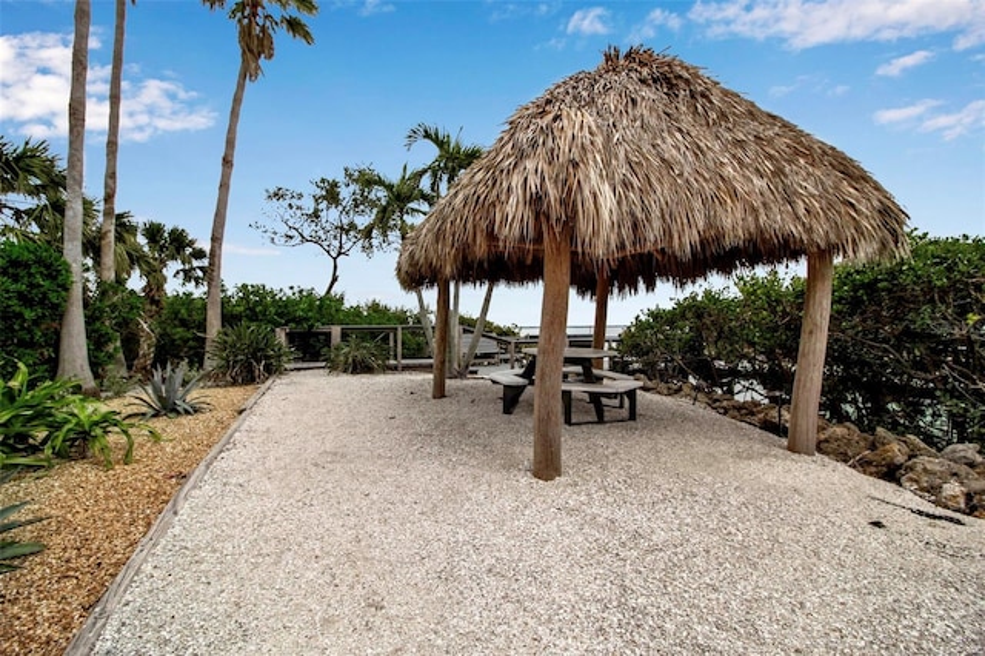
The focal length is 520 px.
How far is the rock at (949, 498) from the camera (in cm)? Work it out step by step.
Endpoints: (935, 498), (966, 498)
Physical size ≈ 25.3 cm
Apparent size = 966 - 935 = 31 px
Distance from the camera = focal length · physical size / apparent size = 520 · 25.3 / 31 = 424.4 cm
